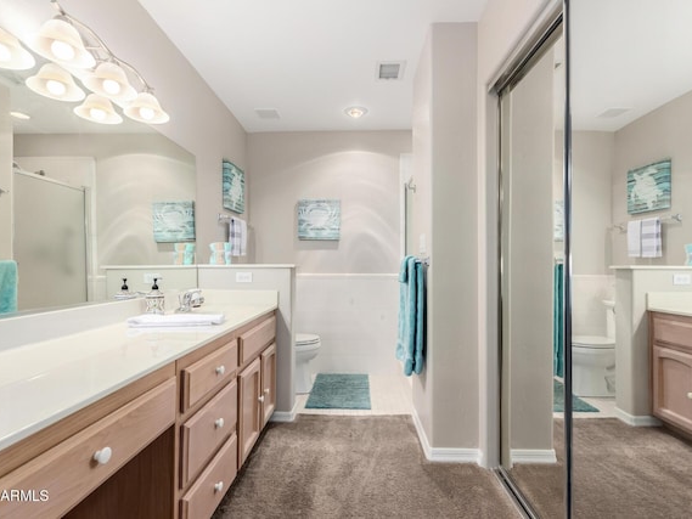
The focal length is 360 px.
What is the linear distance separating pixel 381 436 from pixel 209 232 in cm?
189

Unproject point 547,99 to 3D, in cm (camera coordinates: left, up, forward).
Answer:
(-81, 64, 144)

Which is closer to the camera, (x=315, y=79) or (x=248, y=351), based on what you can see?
(x=248, y=351)

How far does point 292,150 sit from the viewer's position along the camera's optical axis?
3685mm

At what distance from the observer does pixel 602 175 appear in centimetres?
108

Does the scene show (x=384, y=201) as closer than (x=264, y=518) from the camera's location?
No

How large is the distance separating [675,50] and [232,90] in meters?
2.74

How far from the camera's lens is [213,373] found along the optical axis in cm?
140

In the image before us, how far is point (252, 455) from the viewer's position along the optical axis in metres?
2.02

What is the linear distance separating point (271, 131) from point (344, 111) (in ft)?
2.90

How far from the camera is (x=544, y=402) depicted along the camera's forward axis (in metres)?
1.51

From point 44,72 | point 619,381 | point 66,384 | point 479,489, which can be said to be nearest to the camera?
point 66,384

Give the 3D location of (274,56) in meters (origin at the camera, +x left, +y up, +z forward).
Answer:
(0.47, 1.32, 2.38)

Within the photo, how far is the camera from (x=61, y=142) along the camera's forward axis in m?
1.43

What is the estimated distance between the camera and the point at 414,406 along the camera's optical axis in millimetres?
2559

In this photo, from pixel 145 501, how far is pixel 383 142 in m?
3.30

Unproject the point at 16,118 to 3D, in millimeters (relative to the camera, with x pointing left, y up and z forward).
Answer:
(1101, 471, 1233)

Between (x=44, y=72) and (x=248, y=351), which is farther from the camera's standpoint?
(x=248, y=351)

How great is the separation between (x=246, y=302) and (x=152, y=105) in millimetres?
1270

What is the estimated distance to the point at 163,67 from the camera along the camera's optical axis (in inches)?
84.6

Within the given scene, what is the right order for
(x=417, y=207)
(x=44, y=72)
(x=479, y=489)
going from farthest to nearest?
(x=417, y=207) > (x=479, y=489) > (x=44, y=72)

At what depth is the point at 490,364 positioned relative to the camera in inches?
72.8

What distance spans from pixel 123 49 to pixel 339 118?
1.89 metres
